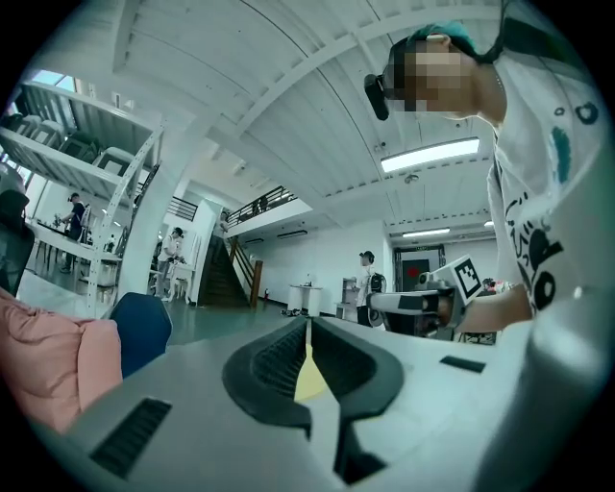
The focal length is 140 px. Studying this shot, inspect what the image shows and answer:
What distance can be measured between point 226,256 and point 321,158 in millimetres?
4776

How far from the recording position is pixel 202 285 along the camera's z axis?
2.664 metres

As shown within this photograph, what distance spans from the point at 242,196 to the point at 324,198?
20.488ft

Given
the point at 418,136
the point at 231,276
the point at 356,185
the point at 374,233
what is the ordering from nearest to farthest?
1. the point at 418,136
2. the point at 356,185
3. the point at 374,233
4. the point at 231,276

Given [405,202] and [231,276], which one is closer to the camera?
[405,202]

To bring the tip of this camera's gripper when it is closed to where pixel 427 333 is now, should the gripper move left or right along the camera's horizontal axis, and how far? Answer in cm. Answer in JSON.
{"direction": "right", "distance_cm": 17.0}

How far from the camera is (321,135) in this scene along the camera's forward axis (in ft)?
5.378

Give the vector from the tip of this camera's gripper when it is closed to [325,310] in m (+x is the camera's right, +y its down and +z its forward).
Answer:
(0.456, 1.658, 3.486)

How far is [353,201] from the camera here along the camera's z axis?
9.952ft

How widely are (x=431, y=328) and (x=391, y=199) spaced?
3.223m

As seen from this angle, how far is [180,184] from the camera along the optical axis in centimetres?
505.2

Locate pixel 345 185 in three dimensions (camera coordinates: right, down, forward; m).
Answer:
(0.716, -1.135, 2.580)

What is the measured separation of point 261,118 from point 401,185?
2319mm

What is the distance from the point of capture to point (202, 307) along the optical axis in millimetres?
2545

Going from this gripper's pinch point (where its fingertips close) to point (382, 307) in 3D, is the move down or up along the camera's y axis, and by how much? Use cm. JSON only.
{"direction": "down", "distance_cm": 3.5}

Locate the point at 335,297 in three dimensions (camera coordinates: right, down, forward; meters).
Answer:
(0.721, 1.322, 3.544)

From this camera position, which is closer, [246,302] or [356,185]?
[356,185]

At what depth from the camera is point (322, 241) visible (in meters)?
4.235

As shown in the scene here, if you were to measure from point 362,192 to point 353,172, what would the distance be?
0.436 m

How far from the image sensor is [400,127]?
1113 mm

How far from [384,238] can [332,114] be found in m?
3.055

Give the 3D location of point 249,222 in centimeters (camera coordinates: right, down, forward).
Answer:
(-200.2, -80.4, 475.3)

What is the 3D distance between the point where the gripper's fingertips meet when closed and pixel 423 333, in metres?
0.195

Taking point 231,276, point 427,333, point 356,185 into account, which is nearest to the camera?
point 427,333

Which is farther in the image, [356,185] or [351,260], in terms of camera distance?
[351,260]

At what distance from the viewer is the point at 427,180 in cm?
190.6

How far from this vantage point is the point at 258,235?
539.4 centimetres
